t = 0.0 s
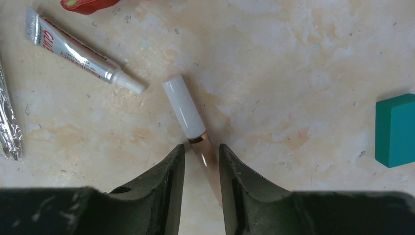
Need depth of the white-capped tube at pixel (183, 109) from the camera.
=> 5.3 inches
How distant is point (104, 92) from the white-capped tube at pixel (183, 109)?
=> 2.0 inches
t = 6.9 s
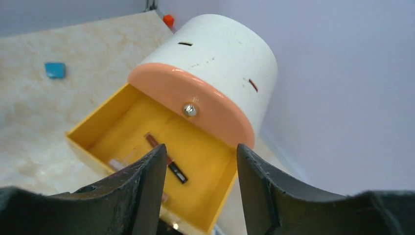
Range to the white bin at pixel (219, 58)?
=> 11.5 inches
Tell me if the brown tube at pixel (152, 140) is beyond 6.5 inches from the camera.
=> yep
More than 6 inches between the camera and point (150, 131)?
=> yep
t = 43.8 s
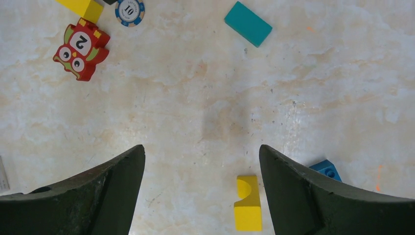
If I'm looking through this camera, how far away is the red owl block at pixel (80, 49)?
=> 10.5 inches
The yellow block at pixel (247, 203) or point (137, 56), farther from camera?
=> point (137, 56)
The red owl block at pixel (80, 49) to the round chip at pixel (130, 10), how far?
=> 3.1 inches
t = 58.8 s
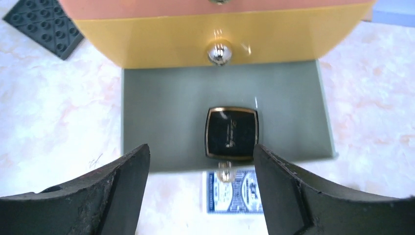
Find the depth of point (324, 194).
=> 2.6 inches
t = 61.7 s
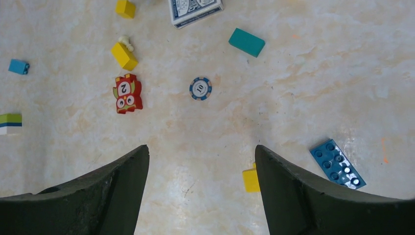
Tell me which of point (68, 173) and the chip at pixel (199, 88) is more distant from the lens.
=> point (68, 173)
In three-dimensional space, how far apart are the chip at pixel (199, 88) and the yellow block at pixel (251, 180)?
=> 6.9 inches
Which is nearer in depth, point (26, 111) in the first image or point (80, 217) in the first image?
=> point (80, 217) in the first image
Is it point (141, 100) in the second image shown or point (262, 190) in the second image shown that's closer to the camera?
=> point (262, 190) in the second image shown
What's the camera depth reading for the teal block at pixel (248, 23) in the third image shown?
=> 9.3 inches
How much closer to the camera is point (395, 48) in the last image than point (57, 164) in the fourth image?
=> 2.0 inches
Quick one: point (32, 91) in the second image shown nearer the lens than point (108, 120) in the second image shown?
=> nope
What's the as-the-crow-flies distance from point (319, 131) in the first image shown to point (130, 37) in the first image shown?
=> 5.7 inches
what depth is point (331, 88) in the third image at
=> 9.4 inches
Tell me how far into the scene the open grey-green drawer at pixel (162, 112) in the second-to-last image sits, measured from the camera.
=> 10.8 inches
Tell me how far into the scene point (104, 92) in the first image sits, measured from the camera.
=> 5.3 inches
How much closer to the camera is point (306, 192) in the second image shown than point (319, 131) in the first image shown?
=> 3.4 inches
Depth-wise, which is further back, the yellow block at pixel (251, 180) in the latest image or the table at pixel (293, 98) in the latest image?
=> the table
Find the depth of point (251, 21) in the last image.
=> 13.0 inches
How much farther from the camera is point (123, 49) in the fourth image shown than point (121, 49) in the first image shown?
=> 2.5 inches
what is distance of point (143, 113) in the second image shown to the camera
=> 15.2 inches
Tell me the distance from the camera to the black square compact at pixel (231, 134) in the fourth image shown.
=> 10.3 inches
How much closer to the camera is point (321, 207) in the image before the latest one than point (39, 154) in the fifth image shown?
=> 17.6 inches
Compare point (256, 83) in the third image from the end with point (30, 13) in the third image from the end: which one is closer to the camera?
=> point (256, 83) in the third image from the end
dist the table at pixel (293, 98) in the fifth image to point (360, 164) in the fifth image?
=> 4.6 inches
